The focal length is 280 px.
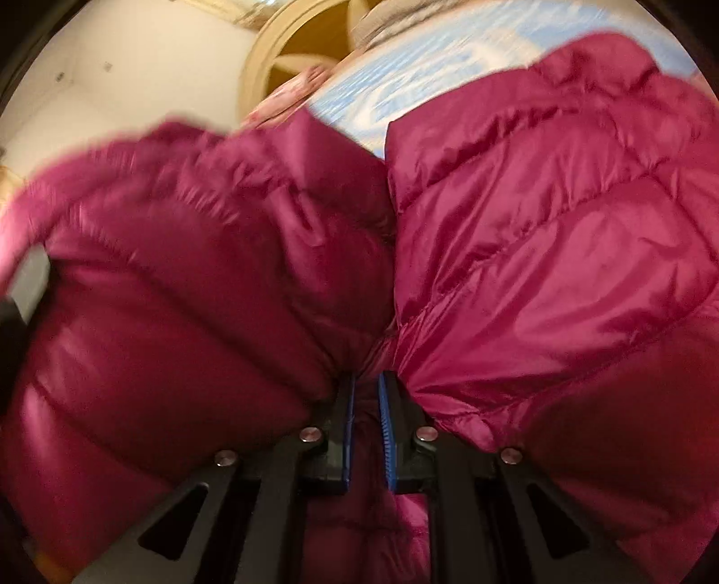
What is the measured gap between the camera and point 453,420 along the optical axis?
92 millimetres

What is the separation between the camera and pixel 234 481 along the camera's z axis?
5.5cm

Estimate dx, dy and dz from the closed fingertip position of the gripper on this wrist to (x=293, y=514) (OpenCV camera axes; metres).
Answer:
(-0.016, 0.009, -0.083)

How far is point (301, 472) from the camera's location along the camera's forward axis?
0.062 metres

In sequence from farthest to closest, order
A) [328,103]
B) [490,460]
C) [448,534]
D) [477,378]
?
[328,103], [477,378], [490,460], [448,534]

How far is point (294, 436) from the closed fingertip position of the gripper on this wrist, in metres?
0.060

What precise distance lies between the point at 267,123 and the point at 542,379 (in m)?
1.368

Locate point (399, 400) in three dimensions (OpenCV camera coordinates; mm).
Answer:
(13, 33, 93)

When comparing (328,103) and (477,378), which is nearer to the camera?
(477,378)

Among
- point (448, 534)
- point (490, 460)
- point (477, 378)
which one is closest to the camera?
point (448, 534)

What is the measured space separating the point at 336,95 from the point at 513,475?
2.668ft

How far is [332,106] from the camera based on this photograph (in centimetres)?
51.8

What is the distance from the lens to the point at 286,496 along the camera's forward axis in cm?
5.0

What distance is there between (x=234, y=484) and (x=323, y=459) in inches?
1.02

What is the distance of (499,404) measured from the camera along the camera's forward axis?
8.5cm

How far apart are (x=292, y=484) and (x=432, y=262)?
10.0 cm

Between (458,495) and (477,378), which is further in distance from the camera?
(477,378)

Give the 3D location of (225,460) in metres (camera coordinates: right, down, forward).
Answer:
(-0.038, 0.042, 0.061)

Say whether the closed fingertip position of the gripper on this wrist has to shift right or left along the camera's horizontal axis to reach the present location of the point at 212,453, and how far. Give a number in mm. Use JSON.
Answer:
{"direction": "left", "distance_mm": 47}

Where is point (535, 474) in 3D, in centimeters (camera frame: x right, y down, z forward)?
(4.6, 4.4, 5.2)

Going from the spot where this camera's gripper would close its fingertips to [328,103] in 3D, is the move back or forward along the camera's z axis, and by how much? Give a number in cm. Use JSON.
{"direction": "forward", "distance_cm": 44.3}

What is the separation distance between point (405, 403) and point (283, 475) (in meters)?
0.049

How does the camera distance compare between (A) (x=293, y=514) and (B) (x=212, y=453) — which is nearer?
(A) (x=293, y=514)

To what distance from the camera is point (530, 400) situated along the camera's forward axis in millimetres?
78

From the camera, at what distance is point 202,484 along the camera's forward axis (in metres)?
0.050

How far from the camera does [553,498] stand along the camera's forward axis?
0.043m

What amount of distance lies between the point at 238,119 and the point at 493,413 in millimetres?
2047
